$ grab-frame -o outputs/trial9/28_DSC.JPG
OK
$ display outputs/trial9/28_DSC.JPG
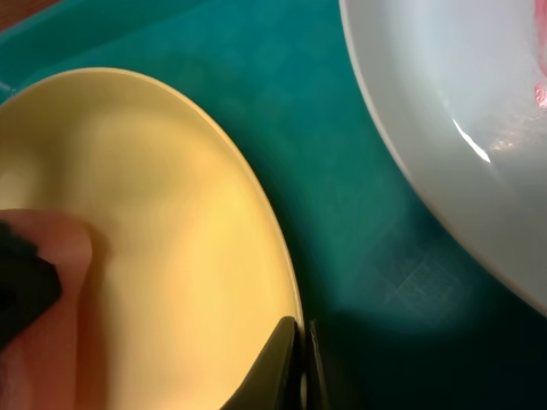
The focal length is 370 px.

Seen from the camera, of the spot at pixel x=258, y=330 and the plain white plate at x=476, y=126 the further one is the spot at pixel x=258, y=330.
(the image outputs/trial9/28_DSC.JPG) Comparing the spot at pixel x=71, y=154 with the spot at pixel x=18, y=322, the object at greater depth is the spot at pixel x=71, y=154.
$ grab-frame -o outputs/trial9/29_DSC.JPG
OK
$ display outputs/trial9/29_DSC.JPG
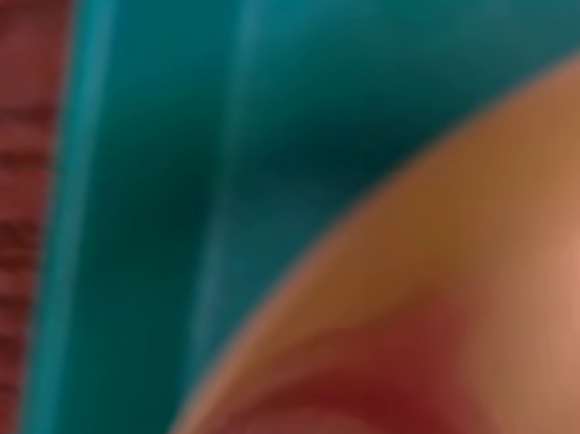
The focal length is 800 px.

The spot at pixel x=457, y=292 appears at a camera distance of 9.4 centimeters.
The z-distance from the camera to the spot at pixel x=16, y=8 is 11.5 centimeters.
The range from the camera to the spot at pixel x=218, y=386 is 9.8 centimeters.
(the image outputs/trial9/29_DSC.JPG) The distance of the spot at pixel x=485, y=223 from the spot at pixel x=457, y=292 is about 0.9 centimeters.
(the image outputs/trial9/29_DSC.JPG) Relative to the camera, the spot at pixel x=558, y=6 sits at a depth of 9.6 centimeters.
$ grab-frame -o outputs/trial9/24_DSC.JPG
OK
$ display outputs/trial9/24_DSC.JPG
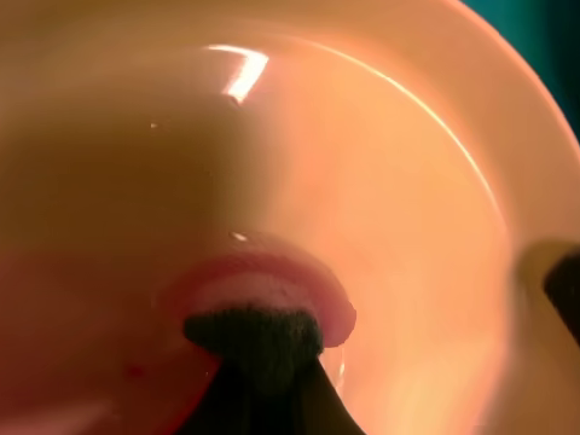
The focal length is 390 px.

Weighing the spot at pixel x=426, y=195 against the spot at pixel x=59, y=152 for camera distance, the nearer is the spot at pixel x=59, y=152.
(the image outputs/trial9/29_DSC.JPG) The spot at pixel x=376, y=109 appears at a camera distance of 10.1 centimeters.
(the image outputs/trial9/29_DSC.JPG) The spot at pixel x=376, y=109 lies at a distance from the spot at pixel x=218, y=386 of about 3.9 centimeters.
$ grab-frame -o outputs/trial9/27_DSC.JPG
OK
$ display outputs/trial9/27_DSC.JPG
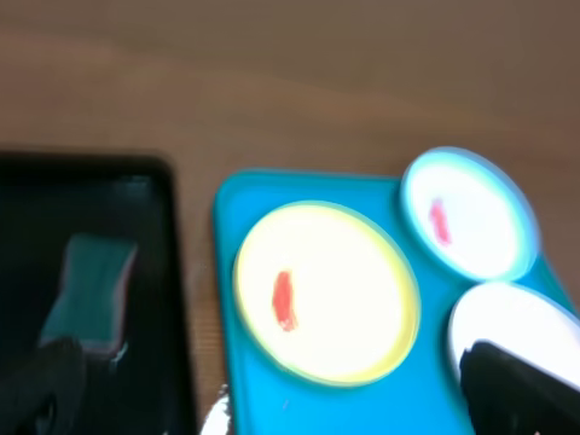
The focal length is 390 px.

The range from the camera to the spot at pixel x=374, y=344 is 37.5 centimeters.
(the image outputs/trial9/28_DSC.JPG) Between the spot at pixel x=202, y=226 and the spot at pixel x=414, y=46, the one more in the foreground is the spot at pixel x=414, y=46.
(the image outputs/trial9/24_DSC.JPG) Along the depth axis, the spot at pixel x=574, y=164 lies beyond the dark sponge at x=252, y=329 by 2.5 centimeters.
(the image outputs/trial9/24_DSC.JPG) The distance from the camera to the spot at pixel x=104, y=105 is 7.7 centimeters.
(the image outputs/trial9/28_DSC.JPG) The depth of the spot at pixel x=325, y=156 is 11.2 centimeters.
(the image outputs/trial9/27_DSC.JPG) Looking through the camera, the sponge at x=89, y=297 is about 29.7 centimeters away.
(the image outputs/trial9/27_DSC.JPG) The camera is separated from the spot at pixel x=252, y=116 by 51.7 centimeters.
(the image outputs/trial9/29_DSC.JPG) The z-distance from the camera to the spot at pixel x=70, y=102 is 10.1 centimeters.
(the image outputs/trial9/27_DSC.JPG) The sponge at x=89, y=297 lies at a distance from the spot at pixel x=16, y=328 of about 5.9 centimeters.
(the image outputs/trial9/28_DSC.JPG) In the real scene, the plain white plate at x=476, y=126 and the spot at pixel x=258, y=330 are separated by 8.1 centimeters, point to point.
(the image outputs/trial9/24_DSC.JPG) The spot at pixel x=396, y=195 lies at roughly 9.7 centimeters from the camera.
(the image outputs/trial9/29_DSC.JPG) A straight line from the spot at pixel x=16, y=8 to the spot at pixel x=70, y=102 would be 2.2 centimeters long.
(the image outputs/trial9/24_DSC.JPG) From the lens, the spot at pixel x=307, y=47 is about 8.4 centimeters away.
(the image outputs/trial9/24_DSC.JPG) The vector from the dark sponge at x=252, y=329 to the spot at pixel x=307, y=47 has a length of 6.1 centimeters.
